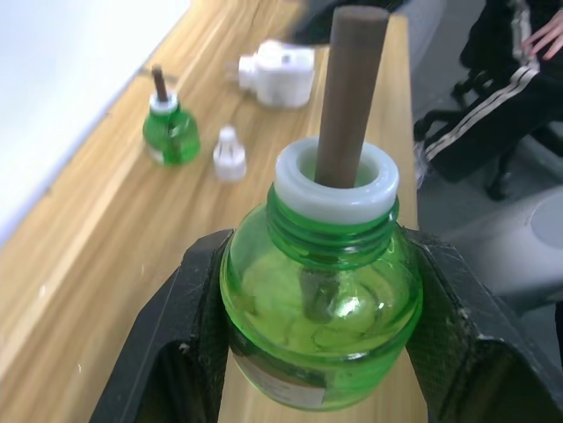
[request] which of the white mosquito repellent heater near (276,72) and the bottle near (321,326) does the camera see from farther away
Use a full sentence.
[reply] Of the white mosquito repellent heater near (276,72) and the bottle near (321,326), the one sitting further away is the white mosquito repellent heater.
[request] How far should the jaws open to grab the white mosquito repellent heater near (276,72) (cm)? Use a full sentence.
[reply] The breadth of the white mosquito repellent heater near (276,72) is about 7.3 centimetres.
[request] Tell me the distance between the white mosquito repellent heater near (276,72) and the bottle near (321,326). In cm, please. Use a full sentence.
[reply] Measured point to point, the white mosquito repellent heater near (276,72) and the bottle near (321,326) are 29.8 centimetres apart.
